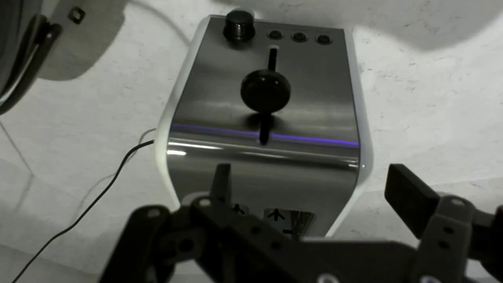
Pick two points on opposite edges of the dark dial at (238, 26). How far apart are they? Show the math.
Real size ~ 2.6 cm
Edges: (224, 26), (254, 26)
Apparent size = 254 - 224 = 30 px
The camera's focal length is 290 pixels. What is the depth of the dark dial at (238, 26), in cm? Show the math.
Distance from the camera = focal length * real size / apparent size = 290 * 2.6 / 30 = 25.1 cm
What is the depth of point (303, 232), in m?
0.255
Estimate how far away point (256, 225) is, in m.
0.094
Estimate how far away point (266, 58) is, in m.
0.244
